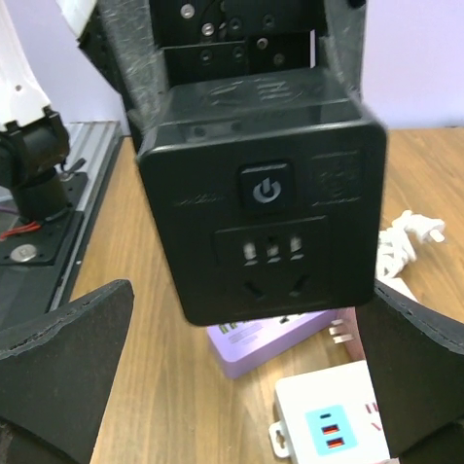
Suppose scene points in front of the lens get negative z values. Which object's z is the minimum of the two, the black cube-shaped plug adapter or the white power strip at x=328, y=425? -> the white power strip
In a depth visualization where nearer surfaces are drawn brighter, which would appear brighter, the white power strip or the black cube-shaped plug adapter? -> the black cube-shaped plug adapter
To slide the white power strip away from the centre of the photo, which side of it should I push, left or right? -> left
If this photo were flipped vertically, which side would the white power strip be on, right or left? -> right
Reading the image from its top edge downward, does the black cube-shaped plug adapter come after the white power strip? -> no
